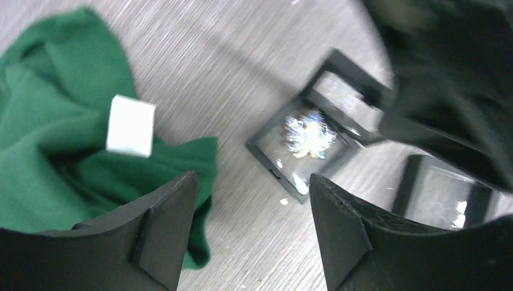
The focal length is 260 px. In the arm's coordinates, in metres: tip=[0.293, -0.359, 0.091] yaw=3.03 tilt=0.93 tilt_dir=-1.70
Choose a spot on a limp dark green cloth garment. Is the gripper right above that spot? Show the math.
Limp dark green cloth garment: pixel (55, 54)
Spot straight below the gripper: (250, 172)
Gap right in the picture ≈ -0.156 m
Gap up in the picture ≈ 0.094 m
Picture right, in the arm's axes = (cos(yaw), sin(yaw)) = (cos(3.03), sin(3.03)) = (-0.994, 0.111)
Picture up, in the arm's axes = (-sin(yaw), cos(yaw)) = (-0.111, -0.994)
Move = gap right * picture right + gap up * picture up = -0.156 * (-0.994, 0.111) + 0.094 * (-0.111, -0.994) = (0.145, -0.111) m
Target = tip + move = (0.293, -0.359) + (0.145, -0.111) = (0.438, -0.470) m
Distance to move = sqrt(0.145^2 + (-0.111)^2) = 0.183 m
Lined up (within 0.02 m)? 0.183 >= 0.02, so no
